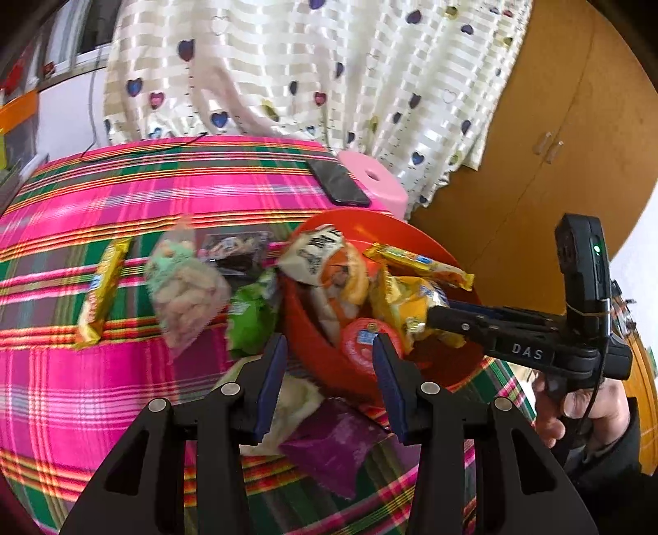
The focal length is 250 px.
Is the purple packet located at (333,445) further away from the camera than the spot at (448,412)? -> yes
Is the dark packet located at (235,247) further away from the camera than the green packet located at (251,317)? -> yes
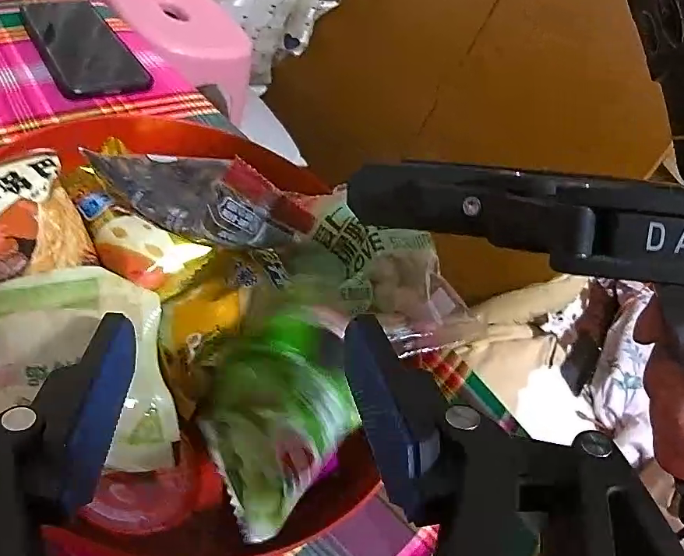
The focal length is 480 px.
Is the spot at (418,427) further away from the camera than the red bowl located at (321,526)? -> no
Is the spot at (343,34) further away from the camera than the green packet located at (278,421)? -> yes
